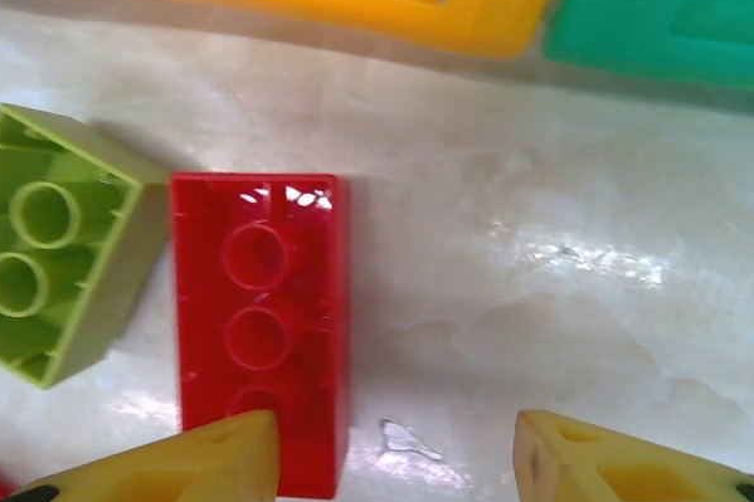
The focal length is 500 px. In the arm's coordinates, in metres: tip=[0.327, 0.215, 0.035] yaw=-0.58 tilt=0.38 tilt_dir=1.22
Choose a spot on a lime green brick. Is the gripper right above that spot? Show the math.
Lime green brick: pixel (79, 201)
Going straight down, the gripper lands at: (405, 386)
Error right in the image ≈ -0.061 m
Error up in the image ≈ 0.045 m
Image right, in the arm's axes = (cos(yaw), sin(yaw)) = (cos(-0.58), sin(-0.58)) = (0.836, -0.548)
Image up, in the arm's axes = (-sin(yaw), cos(yaw)) = (0.548, 0.836)
Move = error right × image right + error up × image up = -0.061 × (0.836, -0.548) + 0.045 × (0.548, 0.836) = (-0.026, 0.071) m
Goal = tip + move = (0.327, 0.215) + (-0.026, 0.071) = (0.301, 0.286) m
Length of the move = √((-0.026)² + 0.071²) = 0.076 m
Lined up (within 0.02 m)? 0.076 ≥ 0.02, so no
